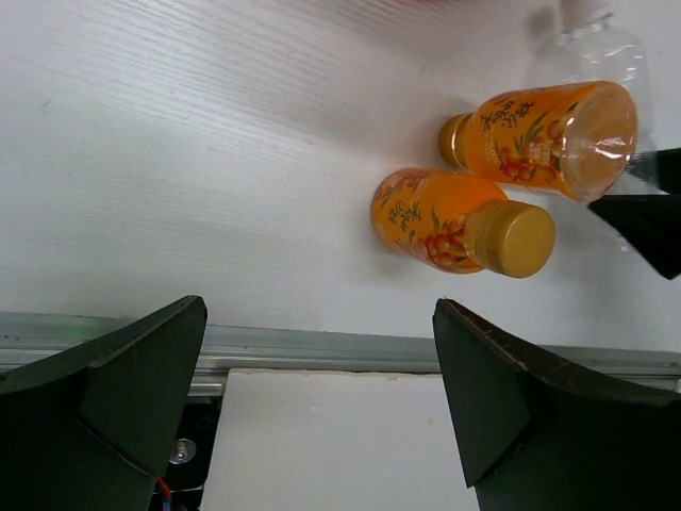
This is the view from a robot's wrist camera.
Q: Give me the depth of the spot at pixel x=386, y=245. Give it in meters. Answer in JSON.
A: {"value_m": 0.30}
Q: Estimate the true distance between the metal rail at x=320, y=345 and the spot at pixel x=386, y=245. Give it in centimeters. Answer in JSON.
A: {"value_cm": 9}
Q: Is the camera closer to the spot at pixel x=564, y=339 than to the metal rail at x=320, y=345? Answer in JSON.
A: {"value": false}
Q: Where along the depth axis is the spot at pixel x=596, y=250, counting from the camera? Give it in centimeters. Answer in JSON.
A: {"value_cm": 41}
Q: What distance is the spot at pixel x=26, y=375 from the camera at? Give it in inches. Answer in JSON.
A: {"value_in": 3}
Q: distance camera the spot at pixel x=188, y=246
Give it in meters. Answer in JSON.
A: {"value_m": 0.26}
